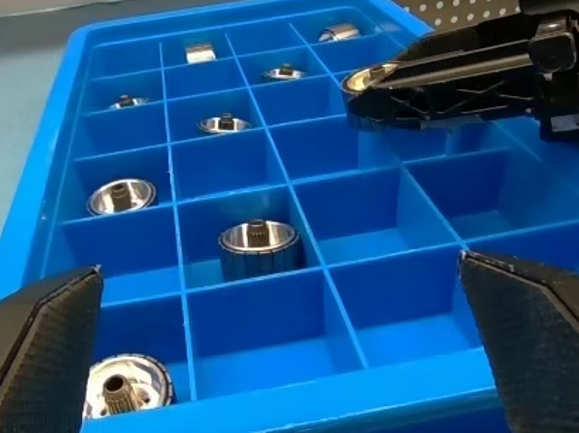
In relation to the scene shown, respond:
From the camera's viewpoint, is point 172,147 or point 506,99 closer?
point 506,99

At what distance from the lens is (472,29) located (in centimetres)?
23.7

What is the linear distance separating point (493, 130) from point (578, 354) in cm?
19.7

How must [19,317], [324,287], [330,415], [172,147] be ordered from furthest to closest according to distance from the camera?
[172,147] → [324,287] → [330,415] → [19,317]

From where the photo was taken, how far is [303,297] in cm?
20.1

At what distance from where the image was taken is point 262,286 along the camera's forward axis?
0.634ft

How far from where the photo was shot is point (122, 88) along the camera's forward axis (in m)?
0.343

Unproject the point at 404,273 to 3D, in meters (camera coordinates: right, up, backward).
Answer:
(0.040, -0.020, -0.204)

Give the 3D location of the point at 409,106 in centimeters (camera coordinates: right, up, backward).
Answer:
(4.9, 4.5, -23.5)

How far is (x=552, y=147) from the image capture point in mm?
227

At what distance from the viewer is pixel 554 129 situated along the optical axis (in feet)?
0.702

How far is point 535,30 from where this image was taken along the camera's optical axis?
212mm

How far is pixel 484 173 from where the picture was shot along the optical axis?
252 mm

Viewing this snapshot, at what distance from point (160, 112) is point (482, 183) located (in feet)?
0.551

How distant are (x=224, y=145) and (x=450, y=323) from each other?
13.1 cm

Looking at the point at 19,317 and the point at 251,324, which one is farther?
the point at 251,324

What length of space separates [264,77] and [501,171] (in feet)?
0.525

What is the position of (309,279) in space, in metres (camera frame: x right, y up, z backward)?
(0.006, -0.022, -0.196)

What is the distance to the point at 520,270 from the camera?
91mm

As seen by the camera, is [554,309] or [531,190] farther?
[531,190]

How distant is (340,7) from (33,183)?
10.79 inches

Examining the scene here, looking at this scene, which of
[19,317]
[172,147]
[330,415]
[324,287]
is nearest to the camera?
[19,317]

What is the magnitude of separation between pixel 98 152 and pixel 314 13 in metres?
0.190
